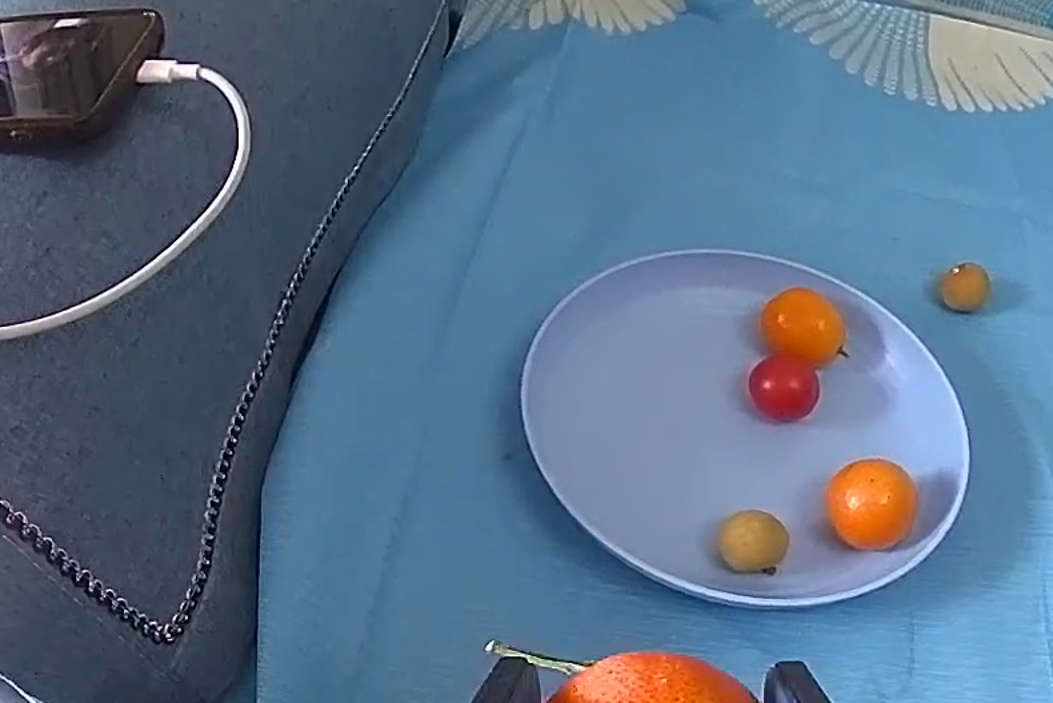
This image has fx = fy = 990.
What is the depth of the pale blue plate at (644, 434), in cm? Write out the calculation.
Real span ~ 19.2 cm
Opposite edges: (535, 334), (950, 523)
Span in pixels = sqrt((950 - 535)**2 + (523 - 334)**2) = 456 px
Depth = focal length * real span / span in pixels = 990 * 19.2 / 456 = 41.7 cm
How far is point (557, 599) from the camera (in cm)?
37.1
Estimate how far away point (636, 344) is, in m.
0.447
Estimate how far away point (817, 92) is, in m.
0.609
